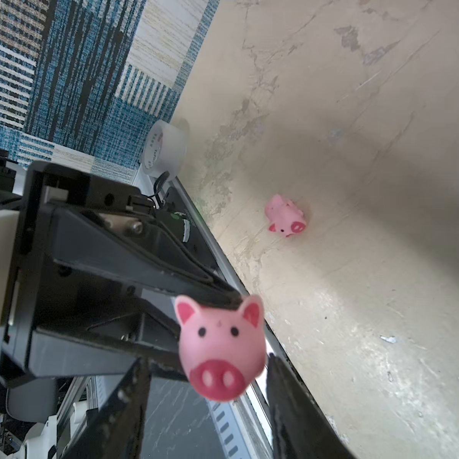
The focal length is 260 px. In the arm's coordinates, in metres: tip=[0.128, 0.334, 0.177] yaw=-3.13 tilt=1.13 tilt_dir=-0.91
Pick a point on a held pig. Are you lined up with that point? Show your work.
Held pig: pixel (220, 349)
Spot straight below the gripper: (205, 373)
Gap right in the picture ~ 0.013 m
Gap up in the picture ~ 0.009 m
Picture right, in the arm's axes = (cos(yaw), sin(yaw)) = (cos(-3.13), sin(-3.13)) = (-1.000, -0.012)
Picture up, in the arm's axes = (-sin(yaw), cos(yaw)) = (0.012, -1.000)
Move = gap right * picture right + gap up * picture up = 0.013 * (-1.000, -0.012) + 0.009 * (0.012, -1.000) = (-0.013, -0.009) m
Goal = tip + move = (0.128, 0.334) + (-0.013, -0.009) = (0.115, 0.325) m
Length of the move = sqrt((-0.013)**2 + (-0.009)**2) = 0.016 m
Lined up (within 0.02 m)? 0.016 < 0.02, so yes
